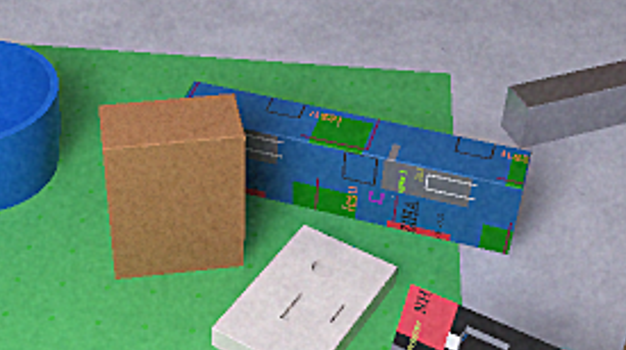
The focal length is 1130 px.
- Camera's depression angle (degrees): 41
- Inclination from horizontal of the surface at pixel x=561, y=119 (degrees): 90
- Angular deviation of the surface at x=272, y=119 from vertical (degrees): 89
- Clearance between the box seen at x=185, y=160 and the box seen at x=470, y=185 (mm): 26
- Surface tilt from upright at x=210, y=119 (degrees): 90
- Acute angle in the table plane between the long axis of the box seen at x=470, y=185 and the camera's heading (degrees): 77
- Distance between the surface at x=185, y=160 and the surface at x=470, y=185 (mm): 164
